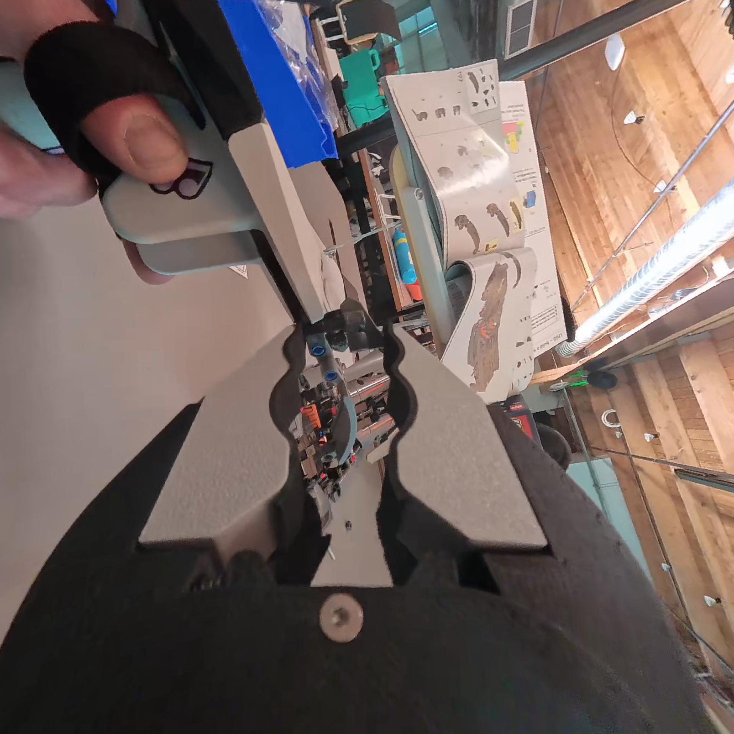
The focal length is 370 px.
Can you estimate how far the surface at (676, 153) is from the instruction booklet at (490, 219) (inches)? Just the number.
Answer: 156.1
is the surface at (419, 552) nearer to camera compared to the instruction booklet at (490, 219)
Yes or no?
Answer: yes
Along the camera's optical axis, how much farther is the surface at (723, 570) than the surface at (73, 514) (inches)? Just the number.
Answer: 181.6
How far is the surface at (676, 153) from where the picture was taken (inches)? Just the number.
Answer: 127.8
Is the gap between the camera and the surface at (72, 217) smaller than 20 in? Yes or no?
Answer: yes
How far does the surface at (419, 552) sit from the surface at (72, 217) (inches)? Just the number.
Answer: 9.4
